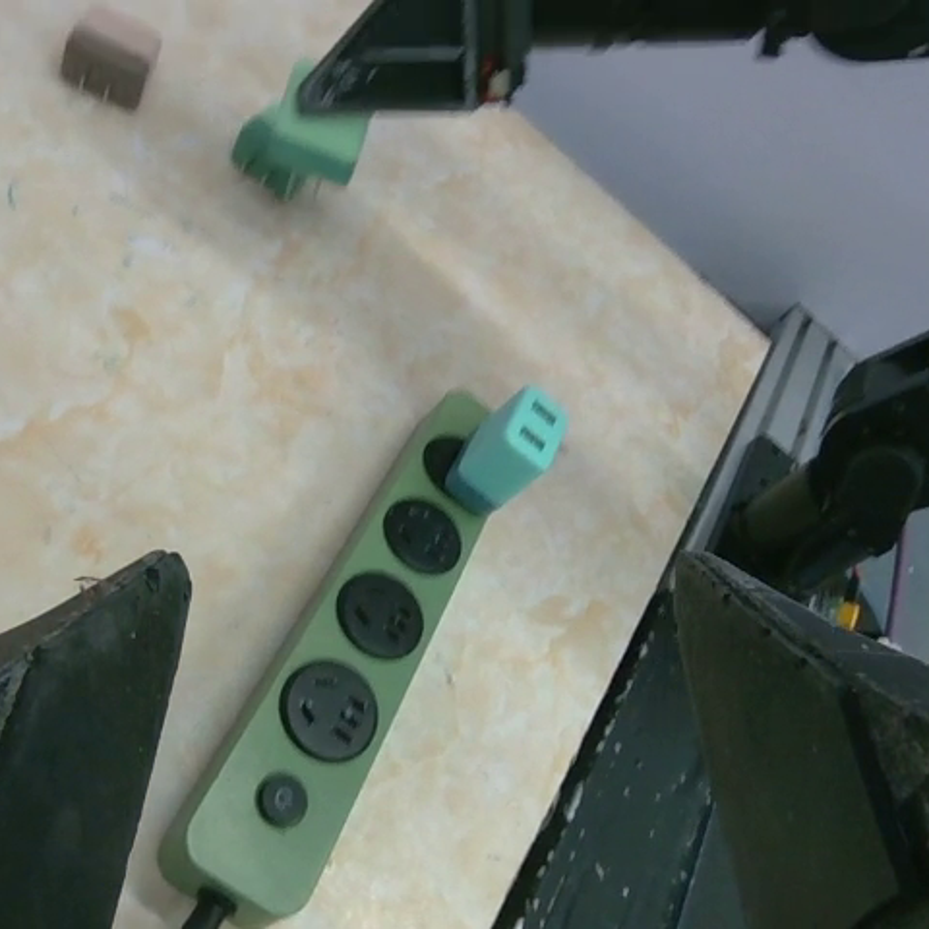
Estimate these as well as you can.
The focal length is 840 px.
- Someone behind the camera is looking at the green power strip at x=252, y=837. Which way should they turn their head to see the plug at x=508, y=453, left or right?
a: left
b: right
- b
- If the arm slides the green power strip at x=252, y=837 to the right in the image, does that move it away from or toward the plug at x=508, y=453?
a: away from
b: toward
- b
